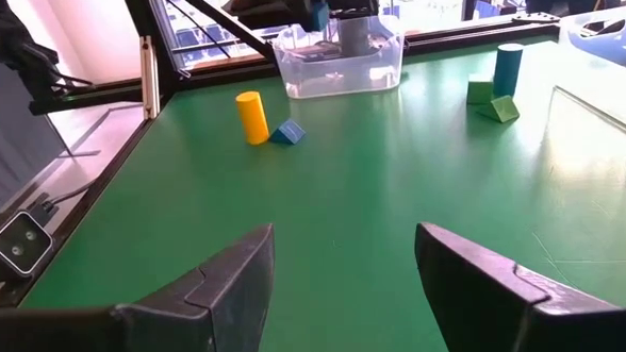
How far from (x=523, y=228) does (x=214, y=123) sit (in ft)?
1.400

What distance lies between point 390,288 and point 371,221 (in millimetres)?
74

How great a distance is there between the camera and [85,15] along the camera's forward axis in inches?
122.03

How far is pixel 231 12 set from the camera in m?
1.005

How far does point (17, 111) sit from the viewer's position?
2229 millimetres

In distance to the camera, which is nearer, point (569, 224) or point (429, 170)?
point (569, 224)

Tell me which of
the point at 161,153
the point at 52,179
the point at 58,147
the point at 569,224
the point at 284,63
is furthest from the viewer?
the point at 58,147

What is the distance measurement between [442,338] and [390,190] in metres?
0.155

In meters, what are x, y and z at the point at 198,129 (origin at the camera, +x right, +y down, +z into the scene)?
(-0.172, -0.070, 0.526)

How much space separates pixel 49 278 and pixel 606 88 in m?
0.629

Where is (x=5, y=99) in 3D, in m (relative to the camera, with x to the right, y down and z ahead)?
(-1.883, -0.470, 2.145)

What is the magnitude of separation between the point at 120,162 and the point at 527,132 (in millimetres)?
514

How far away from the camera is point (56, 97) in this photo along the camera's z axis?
685mm

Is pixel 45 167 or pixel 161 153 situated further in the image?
pixel 45 167

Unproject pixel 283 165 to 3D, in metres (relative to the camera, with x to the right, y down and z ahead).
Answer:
(-0.034, -0.013, 0.411)

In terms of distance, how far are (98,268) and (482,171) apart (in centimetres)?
37.6

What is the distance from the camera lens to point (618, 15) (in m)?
0.466

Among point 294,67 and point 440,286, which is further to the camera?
point 294,67

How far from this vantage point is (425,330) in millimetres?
222

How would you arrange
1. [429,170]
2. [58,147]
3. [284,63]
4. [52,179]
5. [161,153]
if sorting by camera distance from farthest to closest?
[58,147] > [52,179] > [284,63] > [161,153] > [429,170]

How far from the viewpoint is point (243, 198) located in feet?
1.205

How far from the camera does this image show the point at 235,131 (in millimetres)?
502

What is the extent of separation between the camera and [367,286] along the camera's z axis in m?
0.256
